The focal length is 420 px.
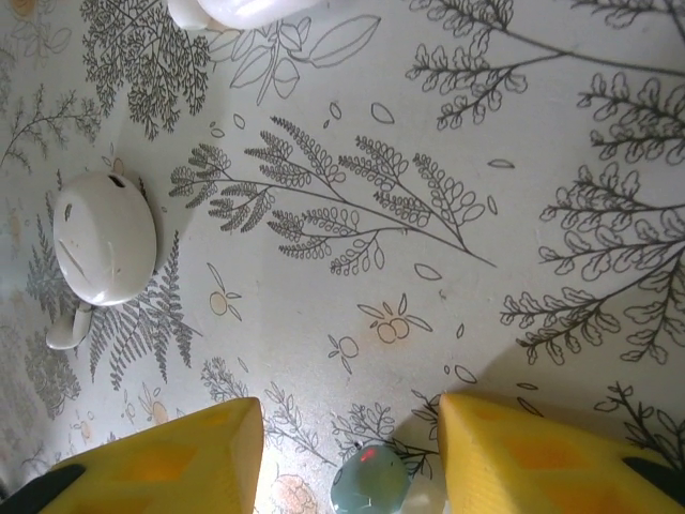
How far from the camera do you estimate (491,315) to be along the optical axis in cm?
8.6

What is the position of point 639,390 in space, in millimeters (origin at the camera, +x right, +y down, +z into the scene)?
(52, 23, 72)

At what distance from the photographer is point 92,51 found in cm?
16.4

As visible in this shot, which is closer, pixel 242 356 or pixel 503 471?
pixel 503 471

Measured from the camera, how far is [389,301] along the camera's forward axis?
100 millimetres

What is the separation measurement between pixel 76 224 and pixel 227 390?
0.078 meters

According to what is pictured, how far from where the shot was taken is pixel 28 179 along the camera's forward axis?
21.8 cm

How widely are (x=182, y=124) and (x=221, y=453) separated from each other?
0.353ft

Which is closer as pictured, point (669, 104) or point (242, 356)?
point (669, 104)

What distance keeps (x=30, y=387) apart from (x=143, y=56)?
0.748 feet

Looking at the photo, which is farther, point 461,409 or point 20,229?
point 20,229

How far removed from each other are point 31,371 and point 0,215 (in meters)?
0.096

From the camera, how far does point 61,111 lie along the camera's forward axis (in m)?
0.186

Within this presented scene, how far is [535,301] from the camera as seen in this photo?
0.081 meters

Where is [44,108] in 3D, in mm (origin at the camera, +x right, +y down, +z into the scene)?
(-143, -70, 196)

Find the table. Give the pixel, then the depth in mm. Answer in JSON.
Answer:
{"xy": [428, 214], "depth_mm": 91}

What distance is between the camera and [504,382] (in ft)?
0.282

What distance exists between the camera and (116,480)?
6.0 centimetres
